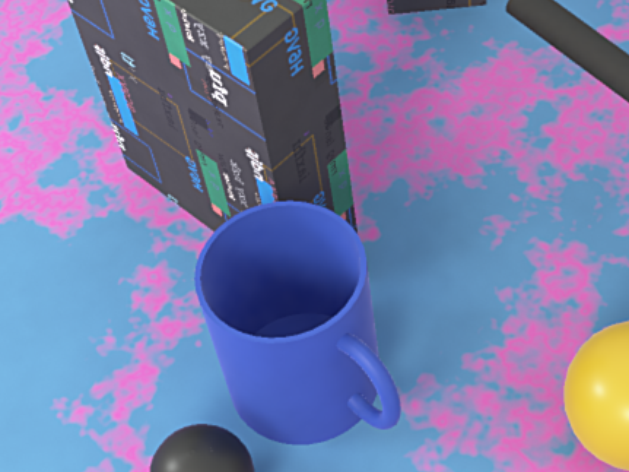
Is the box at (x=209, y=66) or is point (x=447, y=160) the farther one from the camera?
Point (x=447, y=160)
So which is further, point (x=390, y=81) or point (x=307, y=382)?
Point (x=390, y=81)
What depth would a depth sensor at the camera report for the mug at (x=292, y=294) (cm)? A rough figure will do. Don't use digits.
Seventy-three centimetres
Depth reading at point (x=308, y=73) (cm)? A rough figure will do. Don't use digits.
Sixty-five centimetres
